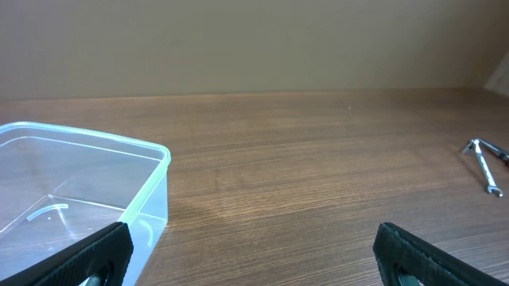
Is the gripper to the left of the container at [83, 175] in the image?
A: Yes
B: No
-> B
Say the depth of the container.
A: 28.9 cm
B: 123.8 cm
C: 59.8 cm
D: 256.2 cm
-> A
